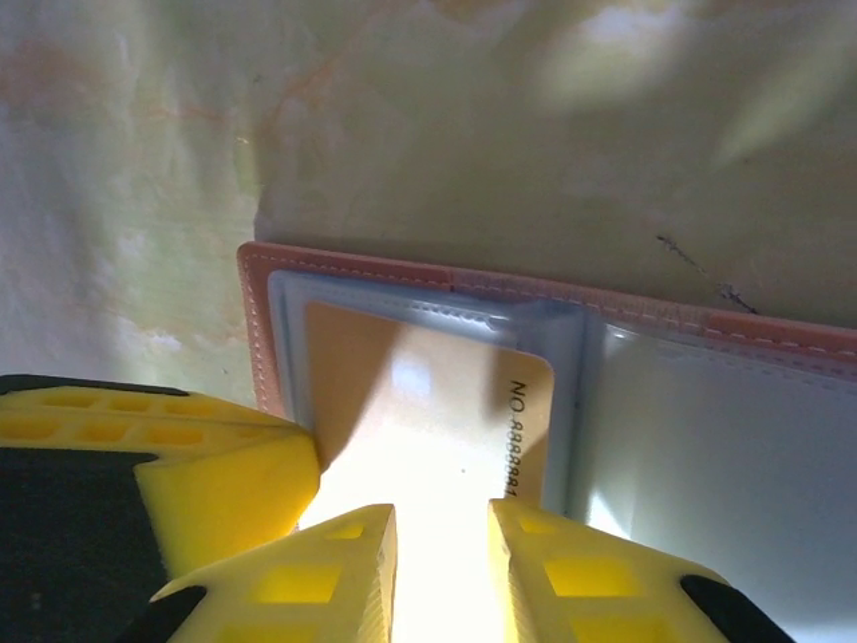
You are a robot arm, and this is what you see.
> What side-to-side motion aligns the claw with the yellow card seen at column 415, row 402? Answer in a sentence.
Seen from the wrist camera, the yellow card seen at column 415, row 402 is offset from the fingertips by 0.2 inches to the left.
> Depth estimate for the yellow card seen at column 415, row 402, please. Answer in a sentence.
The yellow card seen at column 415, row 402 appears at a camera distance of 3.8 inches.
> How much do I need to move up or down, in my own frame, to center the gripper on the yellow card seen at column 415, row 402? Answer in a sentence.
Looking through the wrist camera, the vertical separation between the gripper's forward line and the yellow card seen at column 415, row 402 is 0.7 inches up.
